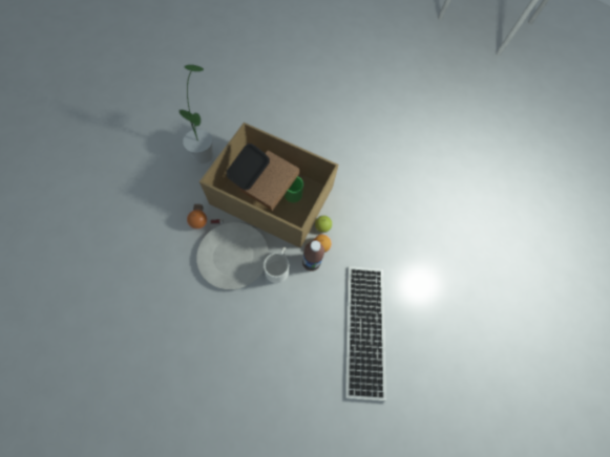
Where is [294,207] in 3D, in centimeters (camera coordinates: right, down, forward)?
(-4.2, -8.8, 132.5)

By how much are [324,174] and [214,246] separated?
0.502 m

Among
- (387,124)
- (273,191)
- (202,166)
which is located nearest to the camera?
(273,191)

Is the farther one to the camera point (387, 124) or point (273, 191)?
point (387, 124)

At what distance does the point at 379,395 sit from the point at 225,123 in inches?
48.29

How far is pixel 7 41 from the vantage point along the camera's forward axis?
1577mm

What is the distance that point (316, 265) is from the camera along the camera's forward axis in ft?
3.835

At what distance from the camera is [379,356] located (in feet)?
3.652

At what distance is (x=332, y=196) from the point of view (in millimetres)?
1356

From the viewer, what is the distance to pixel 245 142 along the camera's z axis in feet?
4.401

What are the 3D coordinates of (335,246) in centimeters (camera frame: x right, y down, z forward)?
(11.6, 6.8, 127.3)

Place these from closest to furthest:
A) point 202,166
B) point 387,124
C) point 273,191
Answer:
point 273,191, point 202,166, point 387,124

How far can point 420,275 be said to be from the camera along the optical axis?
124.8 cm

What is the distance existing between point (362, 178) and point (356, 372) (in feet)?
2.460

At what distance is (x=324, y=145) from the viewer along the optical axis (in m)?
1.453

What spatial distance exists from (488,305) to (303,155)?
88.0 cm

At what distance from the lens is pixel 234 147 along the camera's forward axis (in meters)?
1.273

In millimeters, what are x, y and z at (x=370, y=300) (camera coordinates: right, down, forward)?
(231, 253, 1184)

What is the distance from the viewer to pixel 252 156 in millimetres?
1191

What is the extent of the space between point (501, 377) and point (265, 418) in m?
0.794

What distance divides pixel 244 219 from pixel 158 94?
29.62 inches
